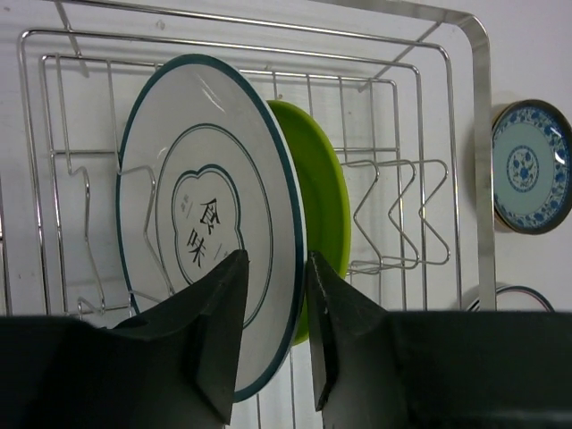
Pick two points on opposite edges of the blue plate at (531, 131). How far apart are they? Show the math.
True span ≈ 14.5 cm
Opposite edges: (532, 100), (532, 233)
Apparent span = 233 - 100 = 133 px
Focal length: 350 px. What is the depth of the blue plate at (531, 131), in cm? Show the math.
Distance = focal length · true span / apparent span = 350 · 14.5 / 133 = 38.2 cm
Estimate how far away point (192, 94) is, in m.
0.168
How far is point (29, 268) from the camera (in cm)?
23.4
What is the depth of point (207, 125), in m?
0.166
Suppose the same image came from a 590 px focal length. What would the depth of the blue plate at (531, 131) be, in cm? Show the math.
Distance = focal length · true span / apparent span = 590 · 14.5 / 133 = 64.3 cm
